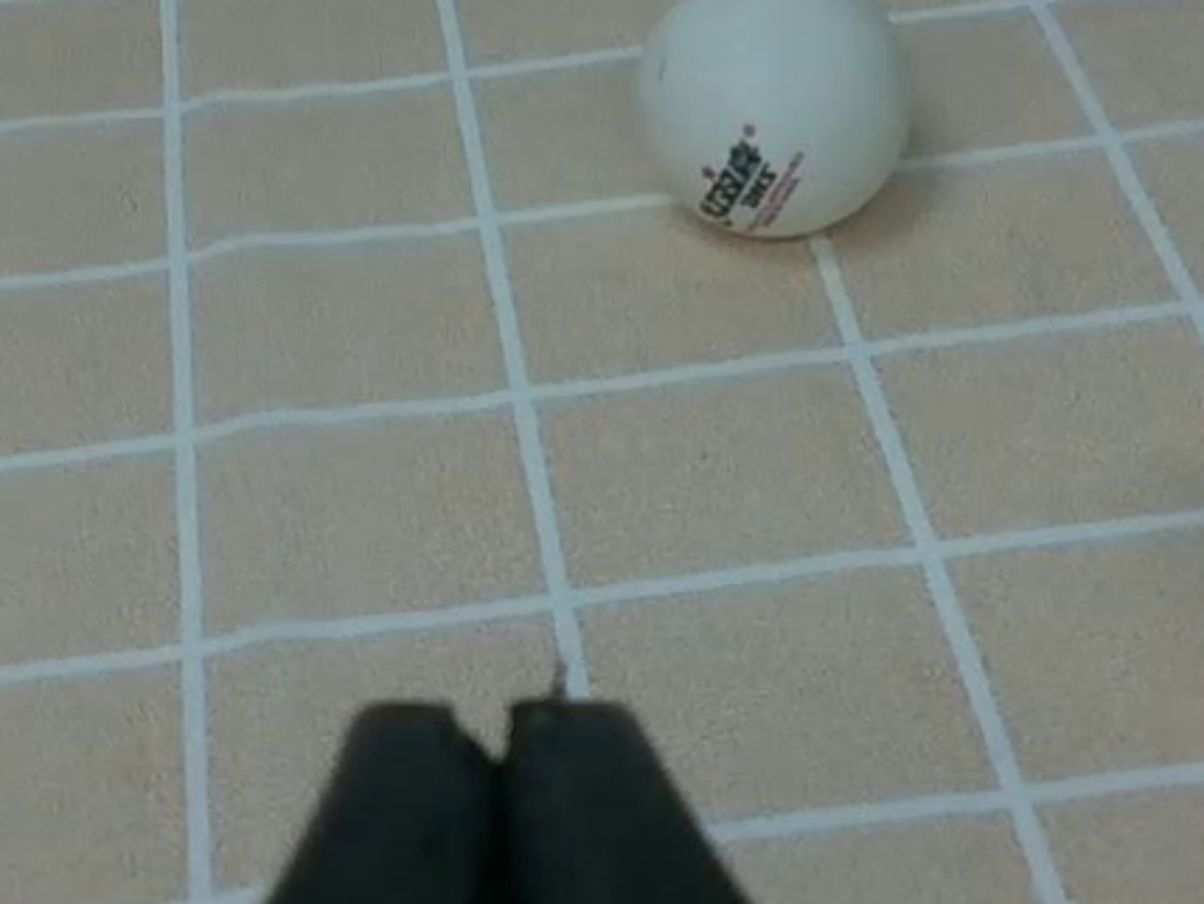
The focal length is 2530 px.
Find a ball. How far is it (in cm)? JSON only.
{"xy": [776, 57], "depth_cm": 35.4}
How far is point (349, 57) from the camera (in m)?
0.42
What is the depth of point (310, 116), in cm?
41.0
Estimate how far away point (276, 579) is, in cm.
33.2
